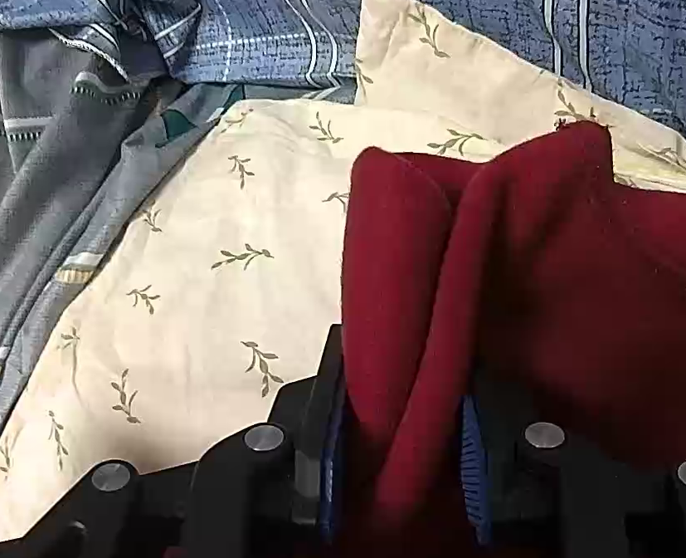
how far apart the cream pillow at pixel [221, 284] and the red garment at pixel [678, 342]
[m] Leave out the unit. 0.178
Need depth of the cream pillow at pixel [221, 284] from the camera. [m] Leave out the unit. 0.220
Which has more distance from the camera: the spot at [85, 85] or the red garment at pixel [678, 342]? spot at [85, 85]
